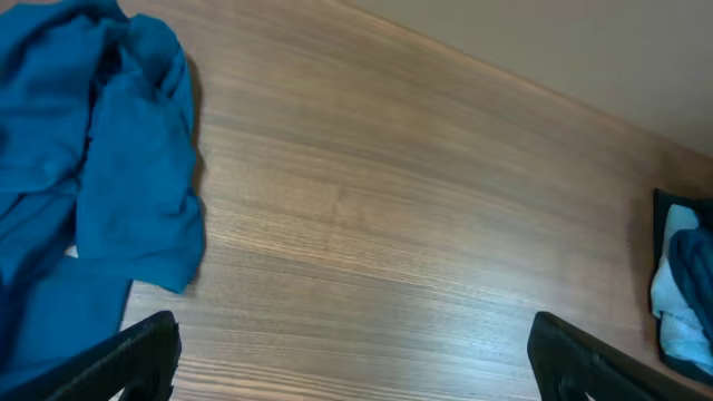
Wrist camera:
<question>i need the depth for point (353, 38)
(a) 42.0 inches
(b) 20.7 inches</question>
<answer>b</answer>
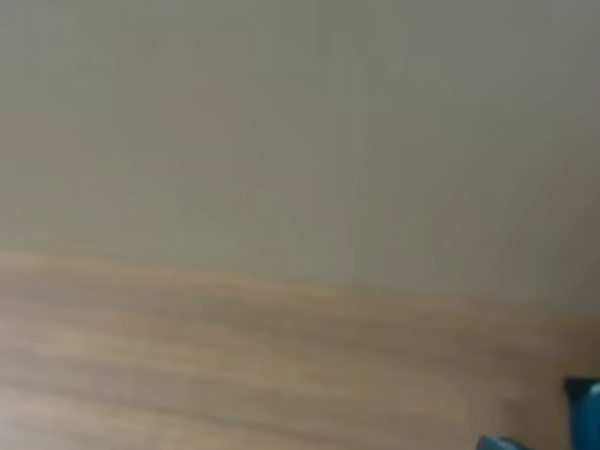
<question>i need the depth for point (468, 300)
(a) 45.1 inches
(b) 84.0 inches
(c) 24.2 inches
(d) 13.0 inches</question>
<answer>c</answer>
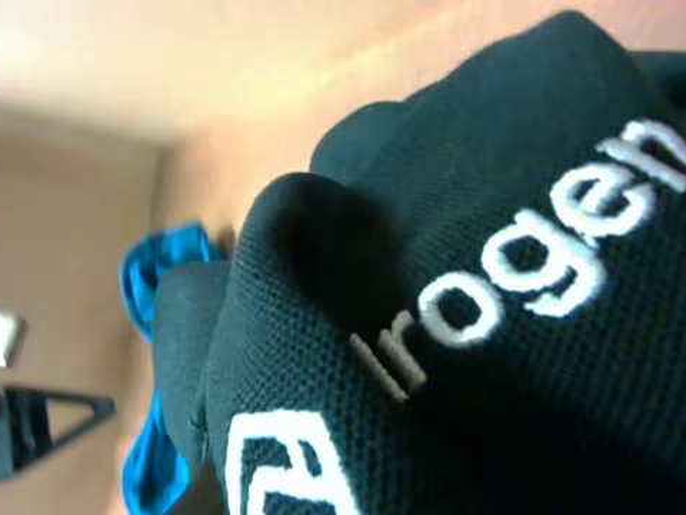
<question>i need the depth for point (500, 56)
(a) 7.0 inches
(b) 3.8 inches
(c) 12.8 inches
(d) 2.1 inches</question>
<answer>b</answer>
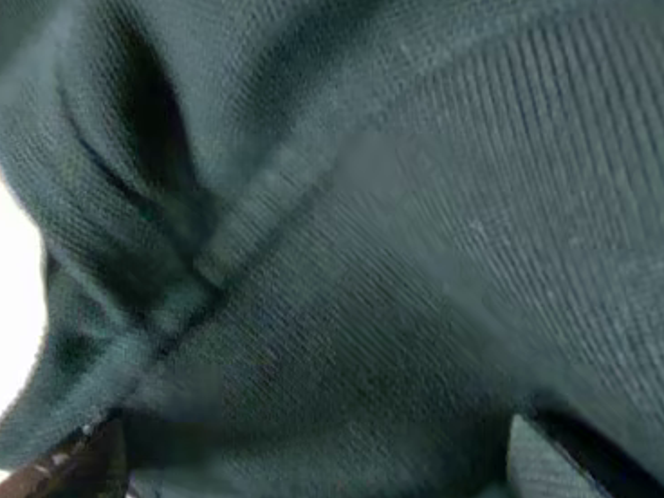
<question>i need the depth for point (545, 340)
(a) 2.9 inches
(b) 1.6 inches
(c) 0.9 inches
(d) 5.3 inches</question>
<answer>a</answer>
